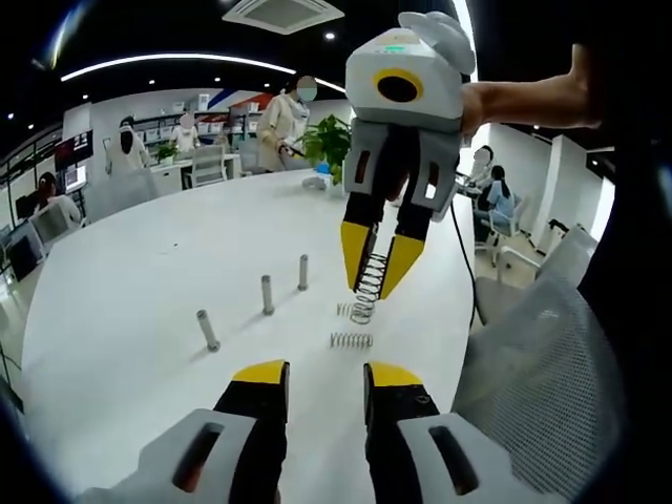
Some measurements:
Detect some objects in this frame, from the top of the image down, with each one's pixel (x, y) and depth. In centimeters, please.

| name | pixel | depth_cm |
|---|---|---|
| green potted plant | [329, 141] | 72.6 |
| white office chair | [249, 148] | 212.7 |
| green potted plant | [165, 154] | 233.9 |
| white office chair | [208, 168] | 245.8 |
| white desk | [167, 177] | 204.5 |
| grey metal peg | [302, 285] | 34.8 |
| grey metal peg | [268, 309] | 29.0 |

